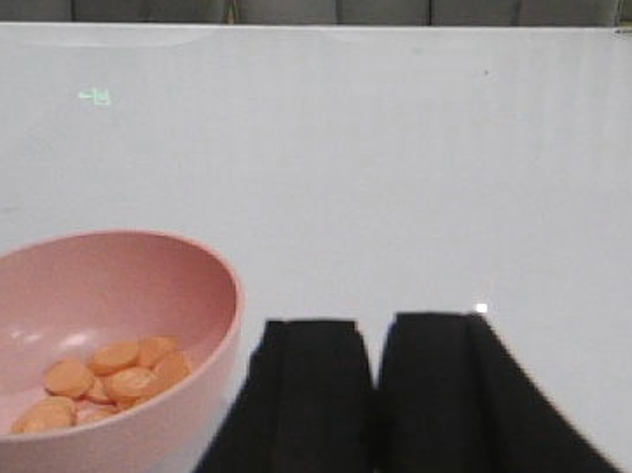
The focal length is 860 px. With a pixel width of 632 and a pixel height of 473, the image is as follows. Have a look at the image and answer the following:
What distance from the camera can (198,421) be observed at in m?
0.337

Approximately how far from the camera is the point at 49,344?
1.351ft

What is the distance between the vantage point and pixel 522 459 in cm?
8.3

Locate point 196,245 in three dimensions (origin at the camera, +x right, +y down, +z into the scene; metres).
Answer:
(-0.054, 0.004, 0.397)

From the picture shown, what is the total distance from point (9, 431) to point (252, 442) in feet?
1.037

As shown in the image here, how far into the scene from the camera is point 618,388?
386 millimetres

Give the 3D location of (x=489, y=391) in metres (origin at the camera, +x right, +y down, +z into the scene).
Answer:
(0.019, 0.017, 0.096)

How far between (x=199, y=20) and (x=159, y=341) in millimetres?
740

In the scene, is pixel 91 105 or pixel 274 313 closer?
pixel 274 313

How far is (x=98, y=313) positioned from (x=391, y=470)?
0.345m

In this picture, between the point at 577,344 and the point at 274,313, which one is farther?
the point at 274,313

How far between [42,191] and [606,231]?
1.183 feet

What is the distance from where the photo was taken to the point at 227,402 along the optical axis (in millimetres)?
392

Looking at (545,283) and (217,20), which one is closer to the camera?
(545,283)

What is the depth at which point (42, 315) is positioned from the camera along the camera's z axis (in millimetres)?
412

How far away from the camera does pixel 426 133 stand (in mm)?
631

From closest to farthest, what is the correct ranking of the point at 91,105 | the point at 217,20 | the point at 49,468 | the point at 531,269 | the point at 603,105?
the point at 49,468 → the point at 531,269 → the point at 603,105 → the point at 91,105 → the point at 217,20

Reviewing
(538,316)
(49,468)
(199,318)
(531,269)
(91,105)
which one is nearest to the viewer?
(49,468)

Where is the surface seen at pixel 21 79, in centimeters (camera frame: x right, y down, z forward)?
(-26.0, -13.9, 76.6)

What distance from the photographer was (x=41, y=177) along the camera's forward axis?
0.597m

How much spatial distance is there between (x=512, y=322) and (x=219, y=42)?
0.506m

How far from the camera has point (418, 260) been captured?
1.585 feet

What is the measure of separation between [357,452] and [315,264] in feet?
1.295
